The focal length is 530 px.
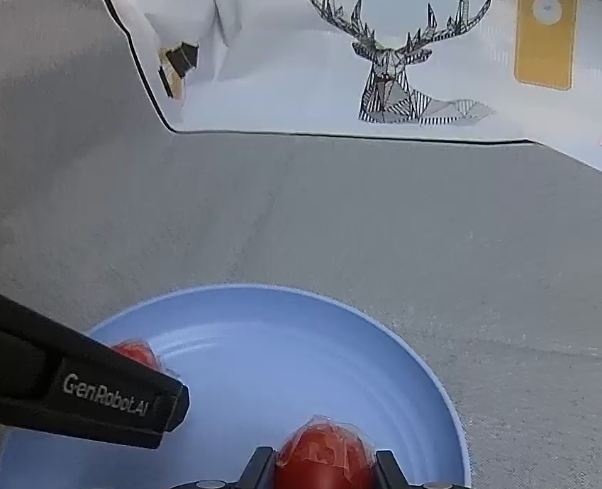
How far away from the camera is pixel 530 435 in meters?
0.22

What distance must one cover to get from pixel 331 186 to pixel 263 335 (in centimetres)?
16.1

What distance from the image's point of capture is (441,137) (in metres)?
0.43

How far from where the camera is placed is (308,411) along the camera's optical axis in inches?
9.02

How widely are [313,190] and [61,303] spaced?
7.54 inches

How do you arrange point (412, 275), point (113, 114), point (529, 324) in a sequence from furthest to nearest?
point (113, 114), point (412, 275), point (529, 324)

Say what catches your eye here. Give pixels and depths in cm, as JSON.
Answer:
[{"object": "printed cloth", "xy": [400, 40], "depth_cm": 51.2}]

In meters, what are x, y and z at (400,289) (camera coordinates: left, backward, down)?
(-0.057, -0.302, 0.025)

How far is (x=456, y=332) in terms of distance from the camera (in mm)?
274

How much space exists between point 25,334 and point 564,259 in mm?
319

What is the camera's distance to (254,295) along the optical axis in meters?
0.27

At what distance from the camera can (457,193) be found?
0.38 m

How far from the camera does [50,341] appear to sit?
0.09 m

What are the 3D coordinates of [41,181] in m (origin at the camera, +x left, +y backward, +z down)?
(0.183, -0.346, -0.051)

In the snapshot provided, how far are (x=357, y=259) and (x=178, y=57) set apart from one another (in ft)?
0.98

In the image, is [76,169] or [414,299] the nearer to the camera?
[414,299]

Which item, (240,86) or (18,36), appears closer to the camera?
(18,36)

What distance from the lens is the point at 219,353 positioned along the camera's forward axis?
255 mm
